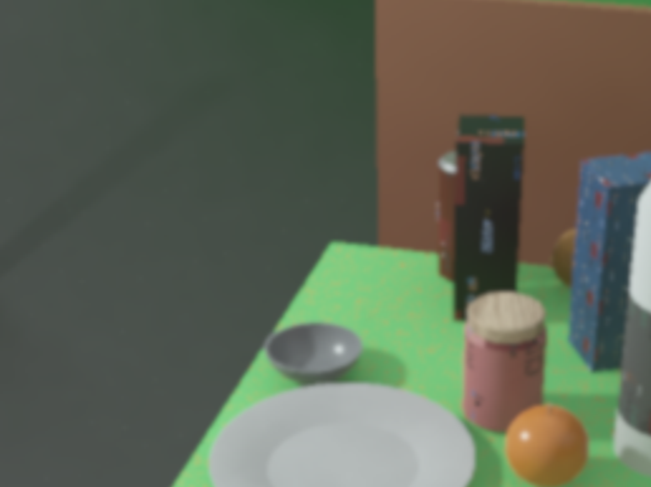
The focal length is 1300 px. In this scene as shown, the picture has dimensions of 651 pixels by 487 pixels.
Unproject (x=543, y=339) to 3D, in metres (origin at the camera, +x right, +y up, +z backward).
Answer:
(0.187, -0.081, -1.101)

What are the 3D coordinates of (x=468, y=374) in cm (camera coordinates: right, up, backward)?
(12.4, -11.4, -112.3)

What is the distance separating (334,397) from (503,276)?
0.748 ft

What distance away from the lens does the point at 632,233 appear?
1155mm

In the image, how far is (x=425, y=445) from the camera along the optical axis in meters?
1.106

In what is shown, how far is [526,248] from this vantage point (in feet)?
5.533

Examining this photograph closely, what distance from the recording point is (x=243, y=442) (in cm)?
111.2

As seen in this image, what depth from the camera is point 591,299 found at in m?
1.195

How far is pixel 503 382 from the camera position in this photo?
1.100 meters

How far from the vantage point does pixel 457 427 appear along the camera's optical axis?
3.655 feet

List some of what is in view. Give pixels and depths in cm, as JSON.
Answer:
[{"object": "plate", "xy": [341, 460], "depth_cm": 109.6}, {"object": "jar", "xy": [503, 359], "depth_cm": 109.0}, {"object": "bowl", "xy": [314, 352], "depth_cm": 125.4}]

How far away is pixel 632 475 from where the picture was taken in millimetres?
1067
